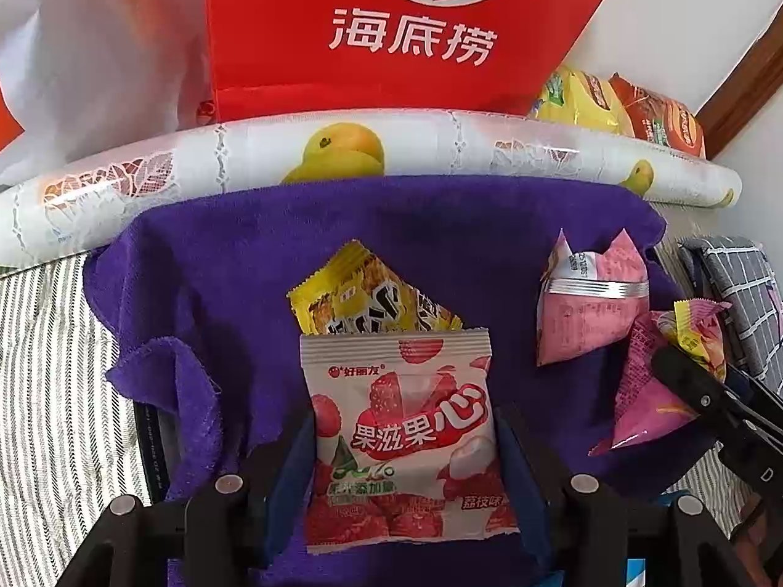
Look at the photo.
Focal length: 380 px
Input: From the camera, how far is the lychee candy packet at (405, 441)? Report lengths in meters. Leave out the unit.
Output: 0.108
Input: With the gripper opened to 0.09 m, will the lychee candy packet at (405, 441) fit between the fingers?
Output: yes
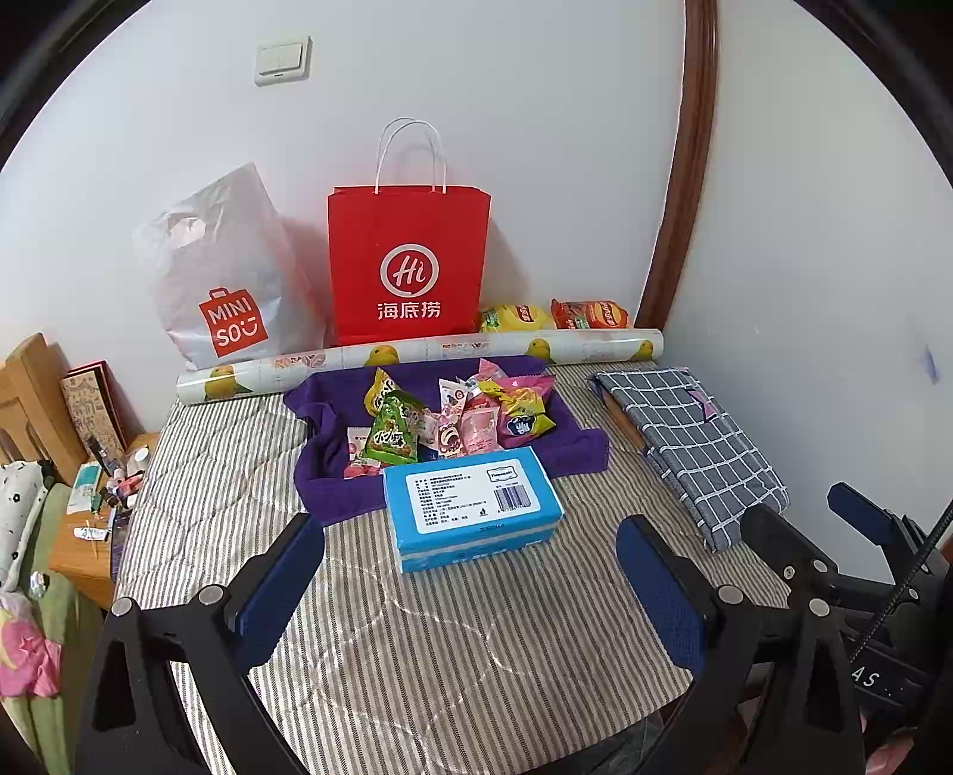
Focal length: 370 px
Input: From the camera, how far is the purple towel at (335, 495)? Report lengths in meters. Leave out the unit.
Output: 0.344
